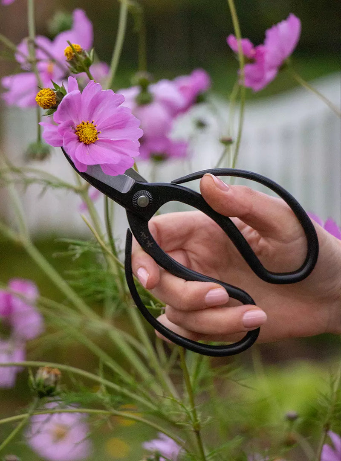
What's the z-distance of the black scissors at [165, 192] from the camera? The depth is 53.2 centimeters.
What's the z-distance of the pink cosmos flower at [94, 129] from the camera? The depth is 46.8 centimeters.
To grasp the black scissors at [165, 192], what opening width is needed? Something like 11.6 centimeters.
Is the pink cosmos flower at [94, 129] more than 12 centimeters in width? No
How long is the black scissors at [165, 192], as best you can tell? close to 18.3 centimeters
